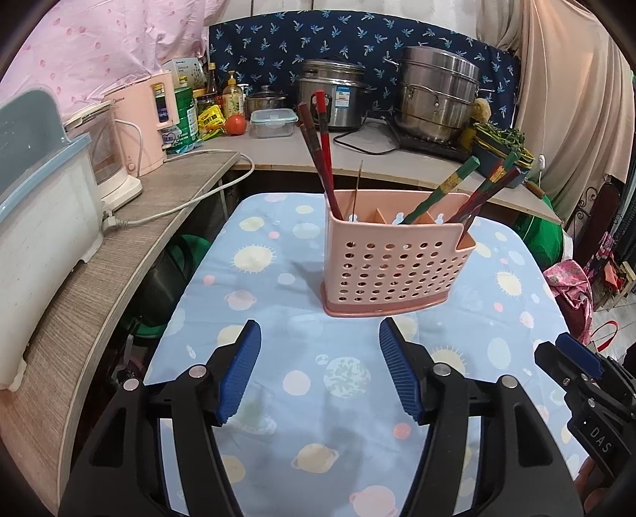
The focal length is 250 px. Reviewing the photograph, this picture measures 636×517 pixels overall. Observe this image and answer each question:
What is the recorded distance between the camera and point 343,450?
188mm

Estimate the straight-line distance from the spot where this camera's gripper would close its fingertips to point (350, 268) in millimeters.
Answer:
126

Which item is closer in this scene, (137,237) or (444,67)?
(137,237)

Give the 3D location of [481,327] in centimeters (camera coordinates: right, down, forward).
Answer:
(23.5, 10.1, 28.5)

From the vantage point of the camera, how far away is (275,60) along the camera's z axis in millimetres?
809

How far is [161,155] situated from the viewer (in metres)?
0.50

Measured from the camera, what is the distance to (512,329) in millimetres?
278

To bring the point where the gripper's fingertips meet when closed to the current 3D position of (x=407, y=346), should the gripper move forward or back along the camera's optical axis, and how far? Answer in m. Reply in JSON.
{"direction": "back", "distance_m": 0.038}

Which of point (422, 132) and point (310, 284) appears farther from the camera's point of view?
point (422, 132)

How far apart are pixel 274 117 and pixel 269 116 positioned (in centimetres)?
2.1

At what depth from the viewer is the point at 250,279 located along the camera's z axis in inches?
13.63

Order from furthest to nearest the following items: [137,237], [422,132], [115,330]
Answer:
1. [422,132]
2. [115,330]
3. [137,237]

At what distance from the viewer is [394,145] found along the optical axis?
730 millimetres

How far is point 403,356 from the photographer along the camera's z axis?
87 millimetres

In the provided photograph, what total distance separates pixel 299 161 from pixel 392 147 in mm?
333

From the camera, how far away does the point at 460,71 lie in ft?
1.55

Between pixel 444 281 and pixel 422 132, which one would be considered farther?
pixel 422 132

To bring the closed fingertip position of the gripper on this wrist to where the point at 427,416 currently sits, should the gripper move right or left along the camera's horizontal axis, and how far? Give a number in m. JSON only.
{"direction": "right", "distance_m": 0.035}

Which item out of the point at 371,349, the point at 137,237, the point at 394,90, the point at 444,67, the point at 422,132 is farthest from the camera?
the point at 394,90

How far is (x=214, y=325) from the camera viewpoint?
28.7 cm

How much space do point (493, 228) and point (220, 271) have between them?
594 mm

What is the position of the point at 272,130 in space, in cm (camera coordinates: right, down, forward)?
(-14.6, -39.9, 68.2)

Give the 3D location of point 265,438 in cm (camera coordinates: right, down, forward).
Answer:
(-5.4, 18.2, 19.4)

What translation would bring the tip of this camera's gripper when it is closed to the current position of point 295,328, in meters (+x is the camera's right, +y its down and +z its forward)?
(-0.028, 0.052, 0.161)

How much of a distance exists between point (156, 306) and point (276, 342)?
1.192 feet

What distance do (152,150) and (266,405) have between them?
60.3cm

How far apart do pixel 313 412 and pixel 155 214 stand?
0.39 m
